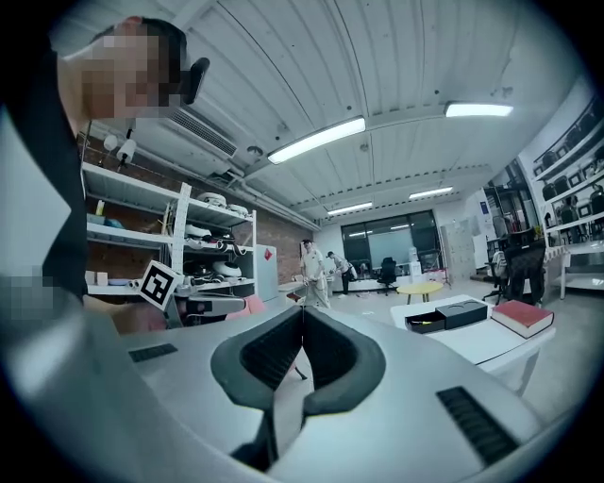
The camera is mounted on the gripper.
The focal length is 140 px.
Could you check which is nearer to the camera, the point at [190, 203] or the point at [251, 278]?

the point at [190, 203]

Please determine whether the point at [283, 194] is closer to the camera than the point at [310, 108]. Reply YES or NO.

NO

How far does the point at [208, 280] sit from the point at [310, 108]?

~2.32 metres

